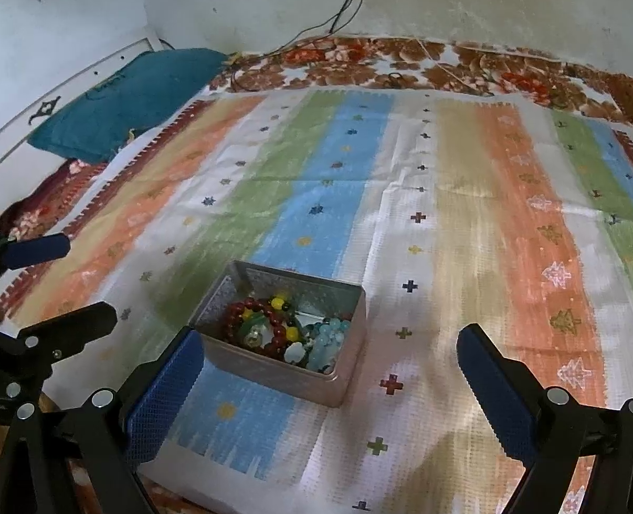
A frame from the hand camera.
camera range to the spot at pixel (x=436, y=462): 21.0 centimeters
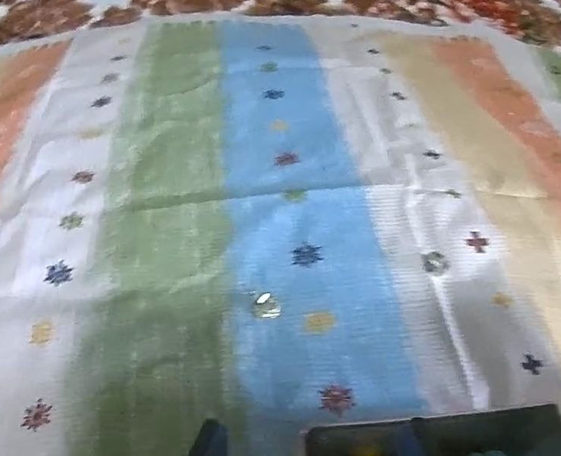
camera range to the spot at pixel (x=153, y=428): 24.5 centimeters
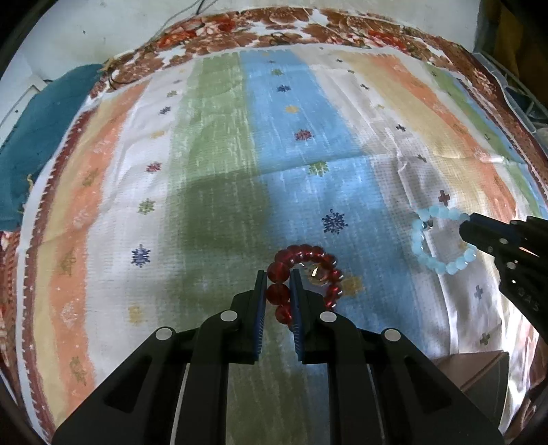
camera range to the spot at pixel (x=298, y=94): 26.7 centimeters
